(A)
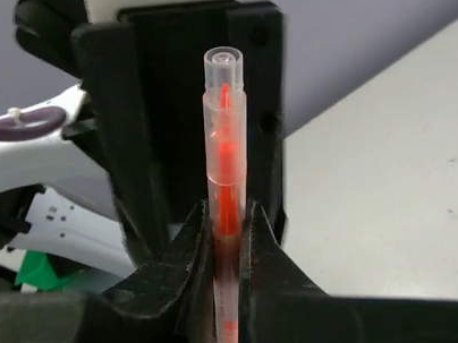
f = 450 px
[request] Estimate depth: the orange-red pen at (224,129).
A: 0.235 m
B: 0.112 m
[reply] B
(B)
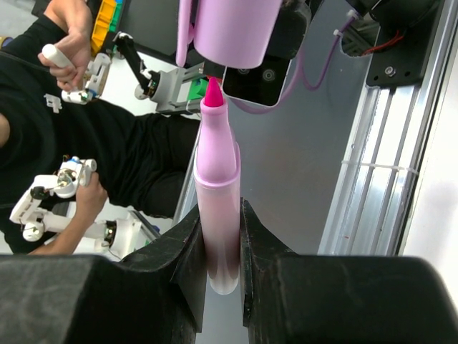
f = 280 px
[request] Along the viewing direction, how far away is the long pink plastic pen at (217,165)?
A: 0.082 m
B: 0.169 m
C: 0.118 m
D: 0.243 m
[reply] A
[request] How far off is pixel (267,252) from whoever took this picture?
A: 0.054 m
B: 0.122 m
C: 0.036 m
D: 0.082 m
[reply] D
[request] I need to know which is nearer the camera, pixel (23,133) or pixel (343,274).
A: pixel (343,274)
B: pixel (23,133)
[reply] A
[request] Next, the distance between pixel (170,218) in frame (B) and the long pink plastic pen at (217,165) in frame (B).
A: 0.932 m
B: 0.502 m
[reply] A
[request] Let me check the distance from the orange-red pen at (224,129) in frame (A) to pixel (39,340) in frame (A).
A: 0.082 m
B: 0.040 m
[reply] A
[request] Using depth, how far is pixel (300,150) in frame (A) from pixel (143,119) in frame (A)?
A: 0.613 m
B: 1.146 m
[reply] A
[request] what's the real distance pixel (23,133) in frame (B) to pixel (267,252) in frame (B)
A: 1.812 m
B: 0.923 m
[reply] B
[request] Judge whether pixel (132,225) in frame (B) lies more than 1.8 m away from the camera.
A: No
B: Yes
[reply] A
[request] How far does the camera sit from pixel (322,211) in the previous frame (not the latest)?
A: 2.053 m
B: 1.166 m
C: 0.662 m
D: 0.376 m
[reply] C
